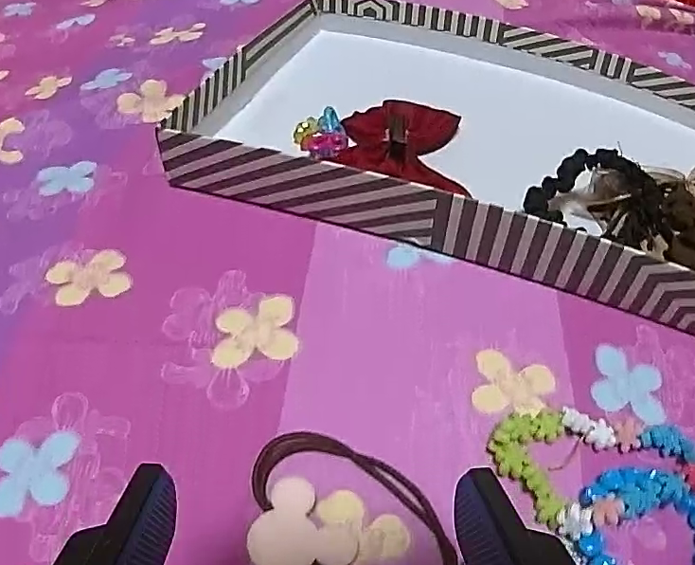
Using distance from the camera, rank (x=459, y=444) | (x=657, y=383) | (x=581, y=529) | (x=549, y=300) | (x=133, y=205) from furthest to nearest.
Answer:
1. (x=133, y=205)
2. (x=549, y=300)
3. (x=657, y=383)
4. (x=459, y=444)
5. (x=581, y=529)

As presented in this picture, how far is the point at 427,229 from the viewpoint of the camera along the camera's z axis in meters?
0.265

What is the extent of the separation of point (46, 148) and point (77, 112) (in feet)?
0.106

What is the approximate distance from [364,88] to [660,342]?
0.807 ft

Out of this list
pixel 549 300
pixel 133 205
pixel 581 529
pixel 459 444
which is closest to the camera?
pixel 581 529

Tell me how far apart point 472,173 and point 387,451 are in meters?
0.175

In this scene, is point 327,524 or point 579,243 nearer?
point 327,524

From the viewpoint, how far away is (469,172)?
319 millimetres

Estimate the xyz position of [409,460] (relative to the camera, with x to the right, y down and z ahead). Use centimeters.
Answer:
(2.3, 6.3, 20.1)

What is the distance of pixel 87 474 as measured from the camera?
191 mm

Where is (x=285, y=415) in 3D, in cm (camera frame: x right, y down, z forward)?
(-2.3, 4.9, 21.2)

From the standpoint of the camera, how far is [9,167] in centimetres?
32.2

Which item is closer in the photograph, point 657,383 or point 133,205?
point 657,383

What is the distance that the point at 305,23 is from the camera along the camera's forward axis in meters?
0.412

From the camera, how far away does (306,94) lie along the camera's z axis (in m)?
0.372

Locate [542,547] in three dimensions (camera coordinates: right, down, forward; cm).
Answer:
(3.3, 4.3, 8.6)

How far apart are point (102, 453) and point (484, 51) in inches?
14.79

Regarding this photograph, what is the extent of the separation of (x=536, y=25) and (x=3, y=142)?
434mm

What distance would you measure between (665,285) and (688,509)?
98 millimetres

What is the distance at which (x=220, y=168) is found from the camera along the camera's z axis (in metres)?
0.283

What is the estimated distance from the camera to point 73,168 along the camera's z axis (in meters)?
0.320

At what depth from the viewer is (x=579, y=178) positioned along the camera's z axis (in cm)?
30.2

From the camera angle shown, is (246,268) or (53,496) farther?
(246,268)
